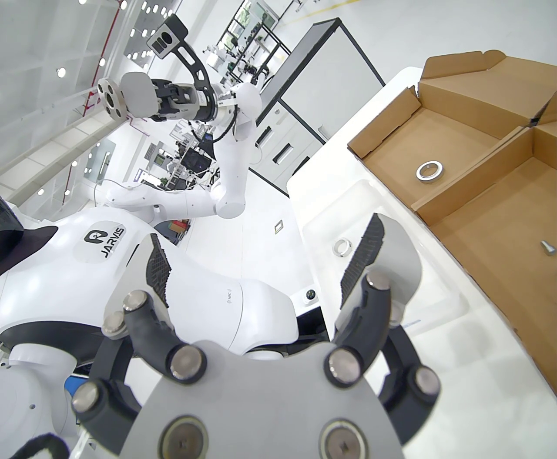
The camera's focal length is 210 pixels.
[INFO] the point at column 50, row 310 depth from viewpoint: 29.3cm
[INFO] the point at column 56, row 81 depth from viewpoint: 378.2cm
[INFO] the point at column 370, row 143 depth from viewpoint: 59.0cm
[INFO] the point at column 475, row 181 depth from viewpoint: 32.6cm
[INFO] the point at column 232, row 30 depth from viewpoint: 395.9cm
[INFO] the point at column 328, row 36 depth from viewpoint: 77.8cm
